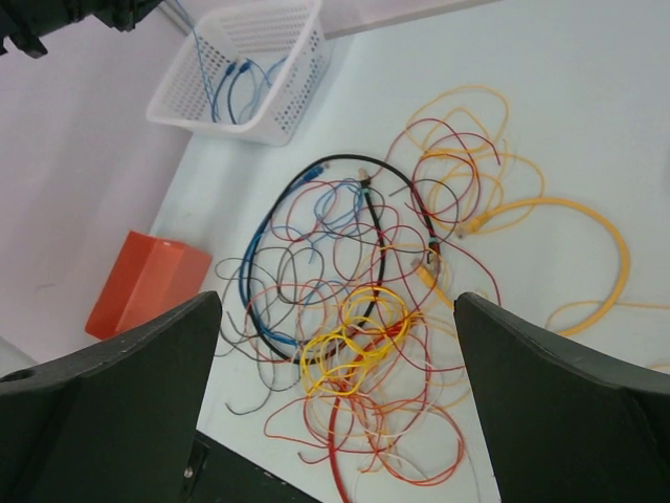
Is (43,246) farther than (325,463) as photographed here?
Yes

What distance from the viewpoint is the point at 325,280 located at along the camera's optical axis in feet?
1.824

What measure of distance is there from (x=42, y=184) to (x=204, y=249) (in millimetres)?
304

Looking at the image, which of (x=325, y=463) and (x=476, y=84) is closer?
(x=325, y=463)

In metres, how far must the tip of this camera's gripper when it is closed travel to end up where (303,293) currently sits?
0.423

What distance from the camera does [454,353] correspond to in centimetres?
43.4

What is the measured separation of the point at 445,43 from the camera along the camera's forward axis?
600 millimetres

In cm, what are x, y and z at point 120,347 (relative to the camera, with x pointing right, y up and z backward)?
(-5.0, -2.1, -9.2)

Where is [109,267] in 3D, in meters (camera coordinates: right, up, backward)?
(-0.461, -0.027, -0.813)

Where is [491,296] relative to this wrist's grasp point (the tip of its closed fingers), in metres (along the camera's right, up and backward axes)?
(0.163, -0.028, -0.287)

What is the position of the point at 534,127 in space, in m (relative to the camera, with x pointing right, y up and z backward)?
(0.230, 0.150, -0.480)

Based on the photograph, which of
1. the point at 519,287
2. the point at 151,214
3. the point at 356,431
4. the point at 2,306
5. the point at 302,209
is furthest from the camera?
the point at 151,214

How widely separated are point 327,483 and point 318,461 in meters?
0.025

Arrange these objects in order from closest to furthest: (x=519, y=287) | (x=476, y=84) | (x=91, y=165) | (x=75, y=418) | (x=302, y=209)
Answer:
(x=75, y=418)
(x=519, y=287)
(x=476, y=84)
(x=302, y=209)
(x=91, y=165)

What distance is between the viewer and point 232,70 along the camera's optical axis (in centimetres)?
86.7

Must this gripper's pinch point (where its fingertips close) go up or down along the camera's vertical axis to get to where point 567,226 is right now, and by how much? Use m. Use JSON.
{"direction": "up", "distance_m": 0.045}

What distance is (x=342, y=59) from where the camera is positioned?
0.707m

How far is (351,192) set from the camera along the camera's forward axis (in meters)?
0.587

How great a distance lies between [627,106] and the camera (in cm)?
43.3

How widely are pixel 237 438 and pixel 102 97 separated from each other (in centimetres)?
66.4

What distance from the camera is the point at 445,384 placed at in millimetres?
428

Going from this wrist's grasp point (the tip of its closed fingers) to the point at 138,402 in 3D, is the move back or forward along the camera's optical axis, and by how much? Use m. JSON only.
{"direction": "back", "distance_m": 0.059}

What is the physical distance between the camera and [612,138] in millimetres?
429

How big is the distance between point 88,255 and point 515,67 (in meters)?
0.792

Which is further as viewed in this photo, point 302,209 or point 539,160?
point 302,209

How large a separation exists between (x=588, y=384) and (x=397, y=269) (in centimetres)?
43.7

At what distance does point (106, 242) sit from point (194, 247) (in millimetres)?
215
